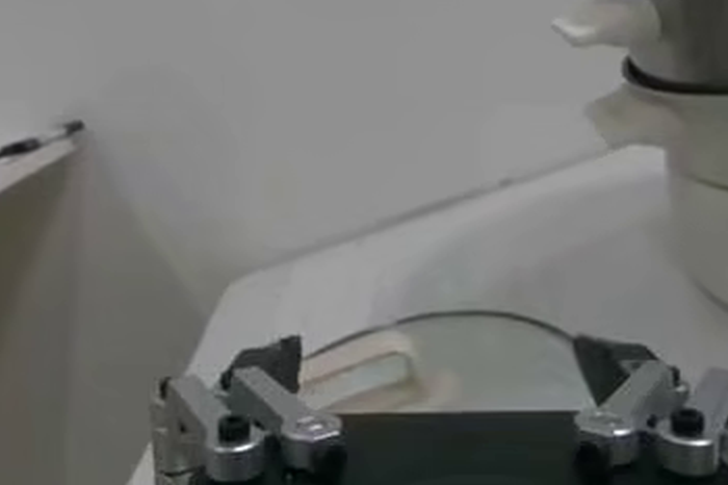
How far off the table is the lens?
25.4 centimeters
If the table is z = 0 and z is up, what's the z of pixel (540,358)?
0.0 centimeters
